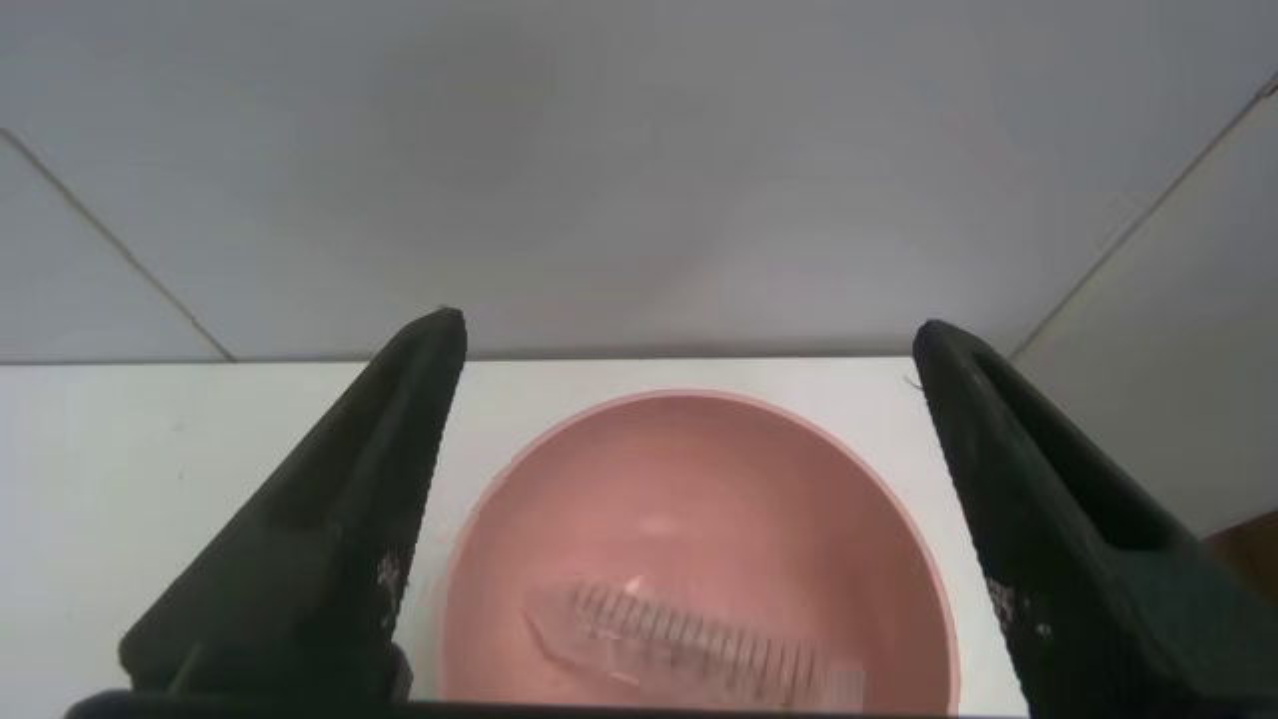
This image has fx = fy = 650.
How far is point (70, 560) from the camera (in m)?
0.266
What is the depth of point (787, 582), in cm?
24.2
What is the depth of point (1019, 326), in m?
0.315
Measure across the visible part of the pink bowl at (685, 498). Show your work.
True size ≈ 14.3 cm
Edges: (460, 542), (927, 556)
Size in pixels = √((927 − 460)² + (556 − 542)²) = 467 px
